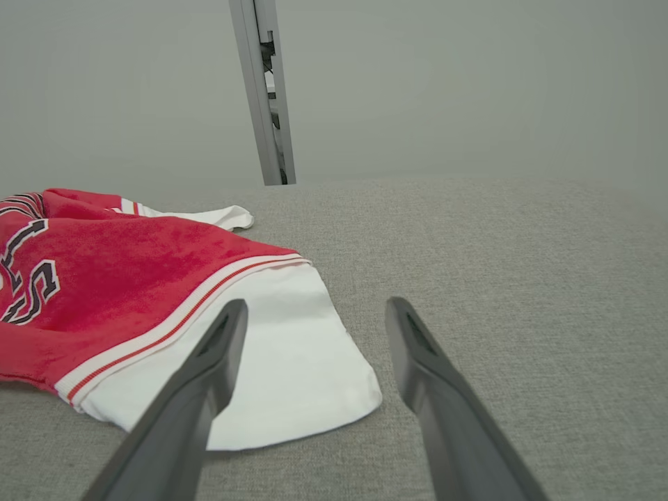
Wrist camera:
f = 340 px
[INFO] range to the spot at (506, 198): 35 centimetres
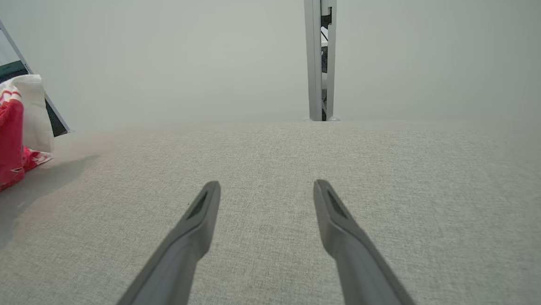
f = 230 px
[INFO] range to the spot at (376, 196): 21 centimetres
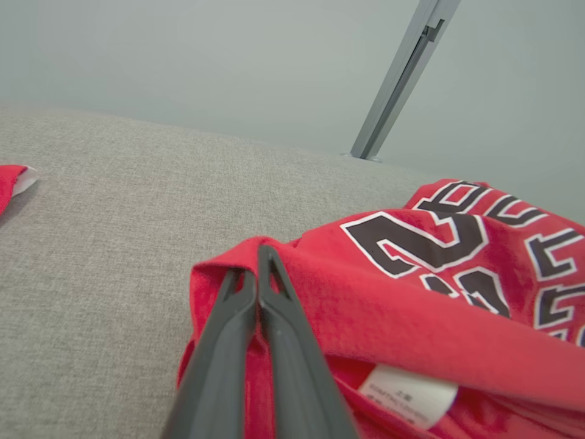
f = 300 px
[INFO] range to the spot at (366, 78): 57 centimetres
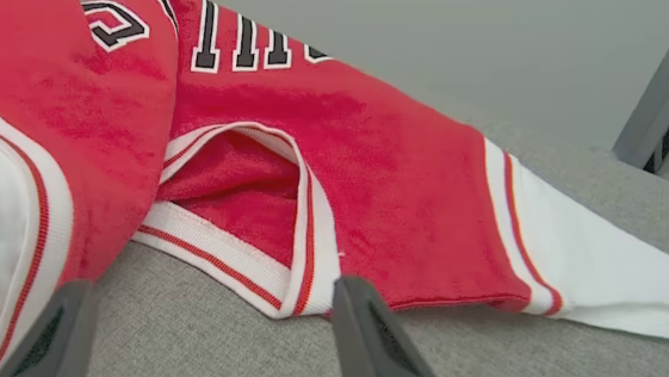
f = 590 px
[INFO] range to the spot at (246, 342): 19 centimetres
